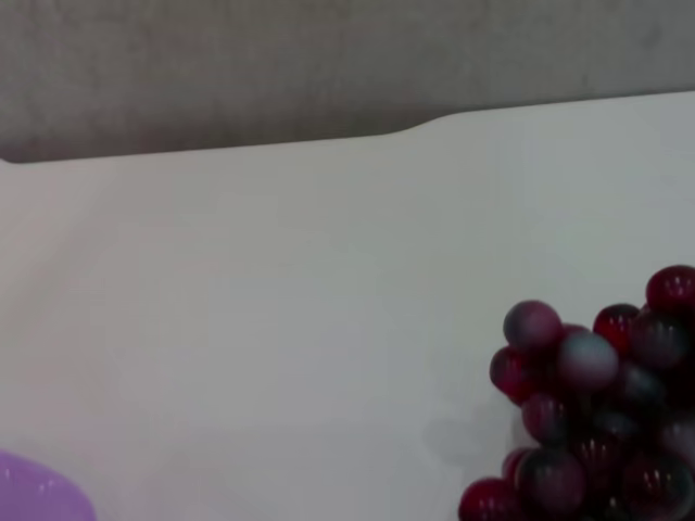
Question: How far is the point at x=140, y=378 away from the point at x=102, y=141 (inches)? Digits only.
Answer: 12.4

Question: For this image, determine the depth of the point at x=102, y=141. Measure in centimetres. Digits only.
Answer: 56.4

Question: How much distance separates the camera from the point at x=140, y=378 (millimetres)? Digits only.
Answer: 317

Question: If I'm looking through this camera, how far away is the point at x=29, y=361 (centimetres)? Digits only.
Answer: 33.9

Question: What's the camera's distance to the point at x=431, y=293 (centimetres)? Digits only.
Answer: 33.1

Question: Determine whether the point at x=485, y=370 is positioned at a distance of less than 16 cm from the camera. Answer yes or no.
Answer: no

